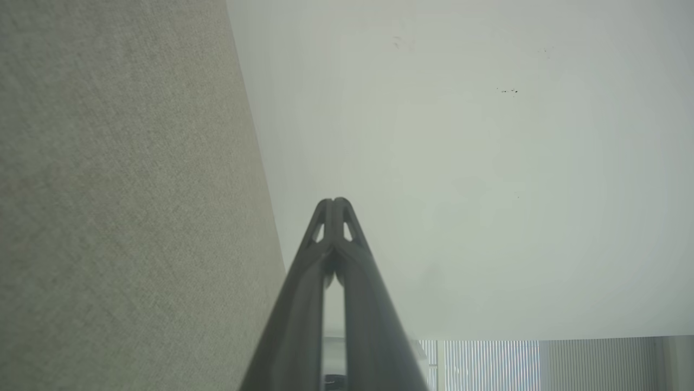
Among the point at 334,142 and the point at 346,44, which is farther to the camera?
the point at 334,142

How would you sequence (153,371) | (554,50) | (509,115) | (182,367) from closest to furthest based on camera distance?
1. (153,371)
2. (182,367)
3. (554,50)
4. (509,115)

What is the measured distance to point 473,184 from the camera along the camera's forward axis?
0.648 metres

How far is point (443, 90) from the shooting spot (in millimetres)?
544

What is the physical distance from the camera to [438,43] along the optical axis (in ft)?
1.629

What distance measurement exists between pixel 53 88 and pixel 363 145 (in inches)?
20.79

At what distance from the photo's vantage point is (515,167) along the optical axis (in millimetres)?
625

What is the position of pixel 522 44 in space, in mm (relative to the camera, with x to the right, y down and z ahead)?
(344, -281, 500)

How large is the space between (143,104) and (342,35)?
16.66 inches

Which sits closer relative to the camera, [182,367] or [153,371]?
[153,371]

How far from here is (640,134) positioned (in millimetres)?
548

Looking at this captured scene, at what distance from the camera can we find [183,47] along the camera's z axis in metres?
0.200

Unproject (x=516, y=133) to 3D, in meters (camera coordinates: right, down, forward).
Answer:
(0.386, -0.124, 0.591)

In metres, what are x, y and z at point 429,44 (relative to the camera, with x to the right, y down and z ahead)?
(0.158, -0.274, 0.497)

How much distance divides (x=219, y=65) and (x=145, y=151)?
0.134 meters

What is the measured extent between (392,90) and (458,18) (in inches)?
6.70

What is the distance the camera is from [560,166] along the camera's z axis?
61.6 cm

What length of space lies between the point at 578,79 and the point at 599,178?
0.272 meters

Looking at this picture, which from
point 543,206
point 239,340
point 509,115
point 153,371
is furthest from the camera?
point 543,206

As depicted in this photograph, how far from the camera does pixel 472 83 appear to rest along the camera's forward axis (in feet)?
1.785

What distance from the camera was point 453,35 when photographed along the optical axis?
489mm

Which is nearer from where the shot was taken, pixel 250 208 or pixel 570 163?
pixel 250 208

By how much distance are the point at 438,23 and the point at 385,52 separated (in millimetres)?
107
